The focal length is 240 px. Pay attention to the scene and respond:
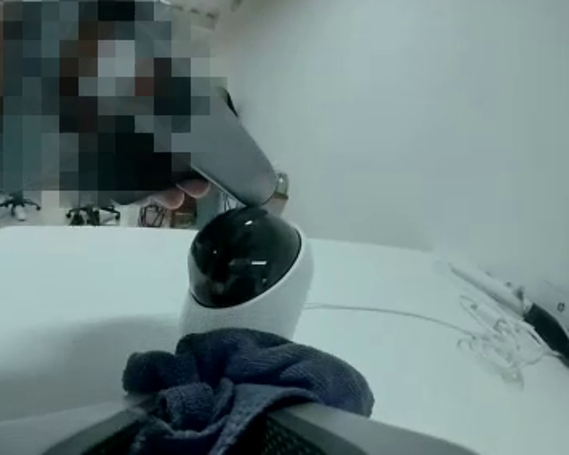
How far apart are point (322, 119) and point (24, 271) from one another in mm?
1441

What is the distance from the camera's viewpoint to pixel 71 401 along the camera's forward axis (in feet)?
0.260

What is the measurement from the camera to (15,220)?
175.4 centimetres

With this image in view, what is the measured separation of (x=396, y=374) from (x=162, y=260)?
291 mm

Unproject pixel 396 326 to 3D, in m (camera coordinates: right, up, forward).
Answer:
(0.141, -0.112, 0.280)

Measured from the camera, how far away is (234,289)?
11.1 centimetres

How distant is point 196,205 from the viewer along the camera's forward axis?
2630mm

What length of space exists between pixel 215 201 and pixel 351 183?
1577mm

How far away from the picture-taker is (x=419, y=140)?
92.0 cm

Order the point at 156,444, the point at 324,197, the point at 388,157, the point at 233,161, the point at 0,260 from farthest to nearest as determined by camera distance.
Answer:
the point at 324,197 > the point at 388,157 > the point at 0,260 > the point at 233,161 > the point at 156,444

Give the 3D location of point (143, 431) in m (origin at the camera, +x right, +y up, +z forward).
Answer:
(-0.043, -0.068, 0.053)

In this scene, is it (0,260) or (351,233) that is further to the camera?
(351,233)

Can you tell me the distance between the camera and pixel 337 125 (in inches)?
49.98

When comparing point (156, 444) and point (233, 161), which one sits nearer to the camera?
point (156, 444)

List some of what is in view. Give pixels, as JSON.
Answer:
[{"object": "bunched dark blue cloth", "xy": [233, 410]}]

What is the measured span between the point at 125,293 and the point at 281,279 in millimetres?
175

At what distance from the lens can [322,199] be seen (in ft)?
4.377

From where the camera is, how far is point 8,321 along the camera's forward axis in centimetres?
10.2
